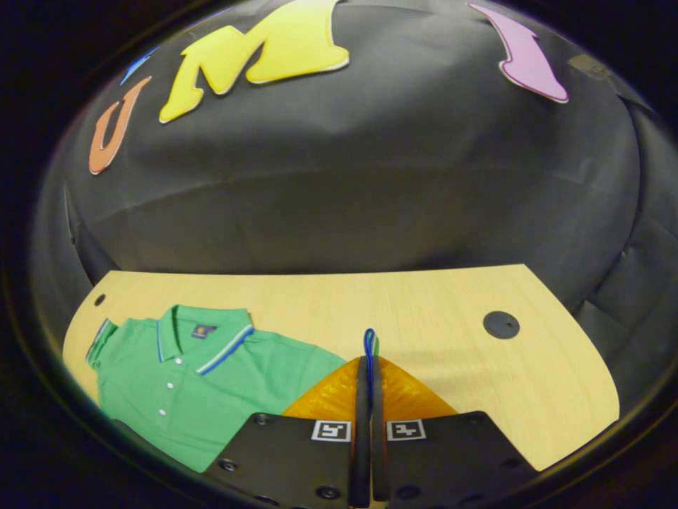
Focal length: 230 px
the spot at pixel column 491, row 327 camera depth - 0.217 metres
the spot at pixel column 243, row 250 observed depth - 0.373 metres
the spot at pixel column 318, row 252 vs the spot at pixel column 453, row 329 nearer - the spot at pixel column 453, row 329
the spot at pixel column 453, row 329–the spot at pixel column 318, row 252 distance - 0.237 metres
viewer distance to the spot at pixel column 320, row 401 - 0.083 metres
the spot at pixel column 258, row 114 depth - 0.240 metres
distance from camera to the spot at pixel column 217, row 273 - 0.411 metres
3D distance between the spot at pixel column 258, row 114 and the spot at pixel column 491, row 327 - 0.443 metres
